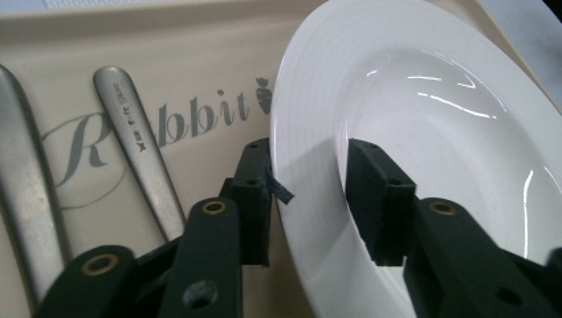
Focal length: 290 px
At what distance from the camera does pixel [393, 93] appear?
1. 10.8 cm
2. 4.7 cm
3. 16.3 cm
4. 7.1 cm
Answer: 3
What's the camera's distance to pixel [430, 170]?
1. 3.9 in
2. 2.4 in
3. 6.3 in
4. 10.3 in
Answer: 3
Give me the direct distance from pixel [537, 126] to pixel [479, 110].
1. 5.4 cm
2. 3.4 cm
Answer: 2
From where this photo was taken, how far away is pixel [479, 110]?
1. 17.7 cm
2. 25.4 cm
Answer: 1
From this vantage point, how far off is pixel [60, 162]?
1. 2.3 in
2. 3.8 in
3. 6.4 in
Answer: 2
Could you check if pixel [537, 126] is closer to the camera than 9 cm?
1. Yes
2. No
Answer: 2
